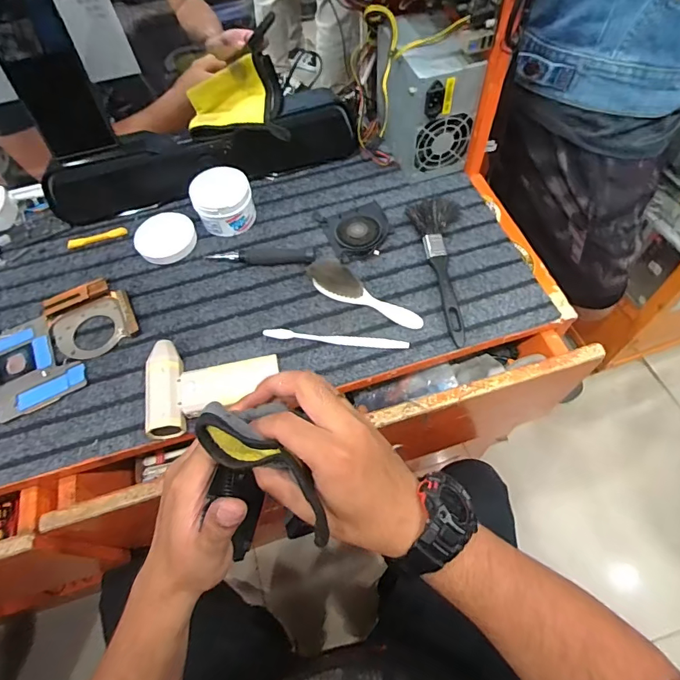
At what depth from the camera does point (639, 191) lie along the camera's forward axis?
64.3cm

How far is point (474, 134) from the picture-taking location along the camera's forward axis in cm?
58.2

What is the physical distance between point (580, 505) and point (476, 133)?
96.9cm

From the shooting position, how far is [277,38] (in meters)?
2.01

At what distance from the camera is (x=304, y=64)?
2135 millimetres

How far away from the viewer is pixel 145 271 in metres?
0.58

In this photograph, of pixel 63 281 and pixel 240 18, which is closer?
pixel 63 281

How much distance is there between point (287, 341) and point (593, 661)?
381 millimetres

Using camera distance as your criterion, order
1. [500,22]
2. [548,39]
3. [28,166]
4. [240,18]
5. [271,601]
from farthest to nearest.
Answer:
1. [240,18]
2. [271,601]
3. [28,166]
4. [548,39]
5. [500,22]

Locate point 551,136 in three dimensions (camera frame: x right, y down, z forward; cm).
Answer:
(30.3, -29.2, 62.8)

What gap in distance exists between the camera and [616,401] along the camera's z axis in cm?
122.2

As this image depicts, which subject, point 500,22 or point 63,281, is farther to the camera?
point 63,281

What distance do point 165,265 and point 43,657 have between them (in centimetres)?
106.5

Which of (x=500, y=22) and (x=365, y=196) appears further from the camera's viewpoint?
(x=365, y=196)

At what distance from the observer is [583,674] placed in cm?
29.7

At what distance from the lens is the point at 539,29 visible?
21.75 inches

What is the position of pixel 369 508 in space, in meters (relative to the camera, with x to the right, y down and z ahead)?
(0.019, 0.108, 0.282)

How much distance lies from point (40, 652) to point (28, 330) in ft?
3.14

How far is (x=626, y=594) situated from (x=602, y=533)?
13.1 centimetres

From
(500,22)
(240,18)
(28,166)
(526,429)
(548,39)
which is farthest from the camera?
(240,18)

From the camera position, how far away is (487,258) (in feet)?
1.81

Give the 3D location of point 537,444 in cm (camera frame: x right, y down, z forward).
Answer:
(51.8, 27.5, 114.7)

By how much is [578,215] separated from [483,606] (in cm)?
59.5
